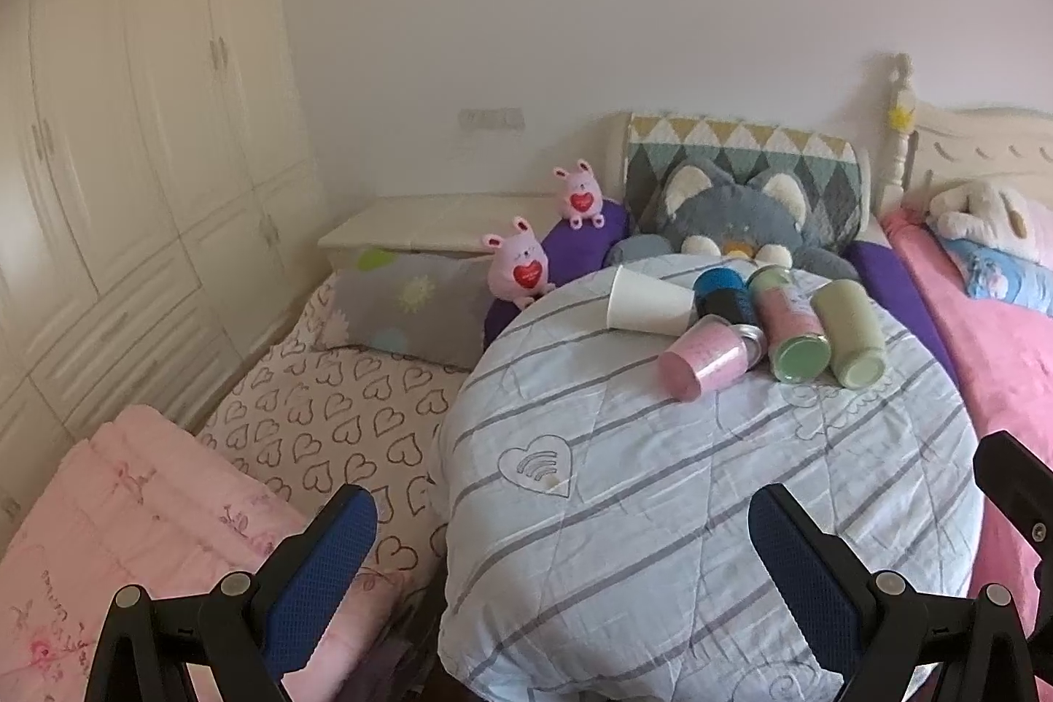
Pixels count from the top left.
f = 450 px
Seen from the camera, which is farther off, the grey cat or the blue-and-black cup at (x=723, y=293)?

grey cat

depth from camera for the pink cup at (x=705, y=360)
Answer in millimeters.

390

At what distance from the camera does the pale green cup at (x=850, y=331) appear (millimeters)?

388

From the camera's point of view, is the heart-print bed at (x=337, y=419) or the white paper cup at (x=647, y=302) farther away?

heart-print bed

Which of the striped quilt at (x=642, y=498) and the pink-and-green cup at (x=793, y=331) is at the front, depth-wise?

striped quilt

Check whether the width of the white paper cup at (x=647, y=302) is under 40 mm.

No

